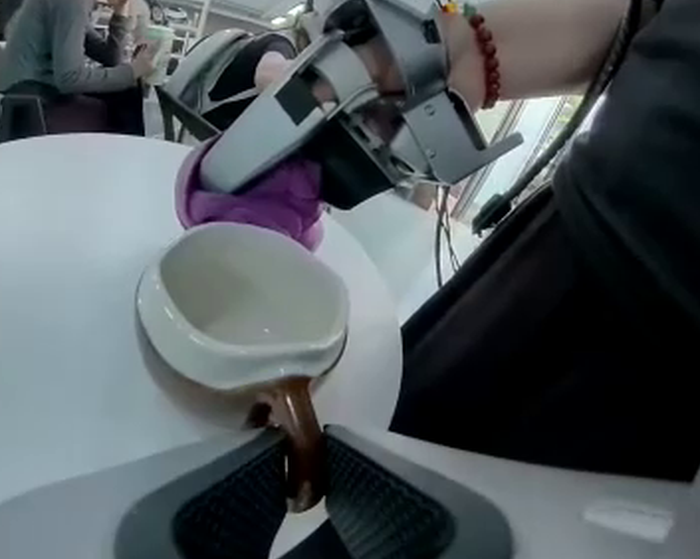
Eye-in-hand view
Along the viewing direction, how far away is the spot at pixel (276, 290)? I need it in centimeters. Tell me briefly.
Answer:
15.4 cm from the camera.
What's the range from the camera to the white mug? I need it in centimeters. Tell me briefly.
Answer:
15.2 cm or so.
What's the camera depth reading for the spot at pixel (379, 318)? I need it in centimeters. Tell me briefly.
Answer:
Around 29.2 cm.
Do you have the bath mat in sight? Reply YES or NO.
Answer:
NO
